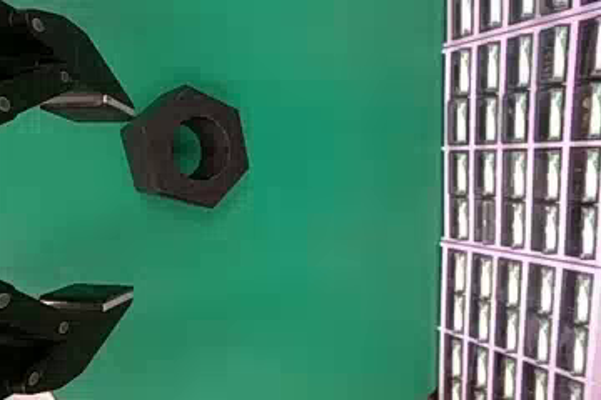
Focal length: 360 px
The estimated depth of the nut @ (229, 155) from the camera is 297 millimetres.
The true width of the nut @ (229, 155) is 92 millimetres.
